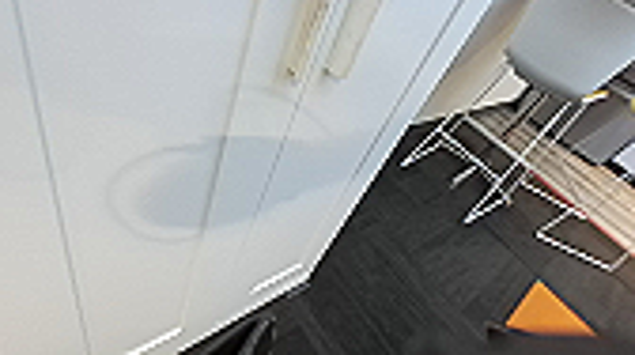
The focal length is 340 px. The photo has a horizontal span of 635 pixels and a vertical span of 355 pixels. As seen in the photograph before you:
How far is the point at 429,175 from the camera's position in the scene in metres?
2.02

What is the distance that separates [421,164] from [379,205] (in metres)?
0.57

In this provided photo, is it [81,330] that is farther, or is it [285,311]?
[285,311]

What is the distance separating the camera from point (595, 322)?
1.59 metres

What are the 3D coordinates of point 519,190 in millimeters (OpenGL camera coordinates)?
(1384, -25, -2261)

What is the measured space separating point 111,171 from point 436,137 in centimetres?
228.3

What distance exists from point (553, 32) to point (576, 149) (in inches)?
81.91

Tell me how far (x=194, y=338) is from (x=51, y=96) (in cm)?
85.5

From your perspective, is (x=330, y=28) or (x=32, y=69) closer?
(x=32, y=69)

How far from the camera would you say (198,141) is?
0.44m

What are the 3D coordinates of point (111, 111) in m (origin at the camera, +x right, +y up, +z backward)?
(-0.203, 0.076, -0.340)

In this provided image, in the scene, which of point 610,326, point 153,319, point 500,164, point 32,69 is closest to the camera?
point 32,69

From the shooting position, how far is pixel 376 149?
804mm

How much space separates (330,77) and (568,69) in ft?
4.45

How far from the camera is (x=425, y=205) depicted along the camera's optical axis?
1.80 meters

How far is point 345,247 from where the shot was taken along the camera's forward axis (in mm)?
1435

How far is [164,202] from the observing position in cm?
48.2

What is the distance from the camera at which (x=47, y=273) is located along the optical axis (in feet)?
1.42

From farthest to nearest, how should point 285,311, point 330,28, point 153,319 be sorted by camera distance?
point 285,311 > point 153,319 > point 330,28

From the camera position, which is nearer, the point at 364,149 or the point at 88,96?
the point at 88,96

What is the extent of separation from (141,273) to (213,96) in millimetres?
348

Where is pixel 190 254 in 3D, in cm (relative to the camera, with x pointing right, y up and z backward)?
(-22.7, -12.7, -63.0)

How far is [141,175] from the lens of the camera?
423 millimetres
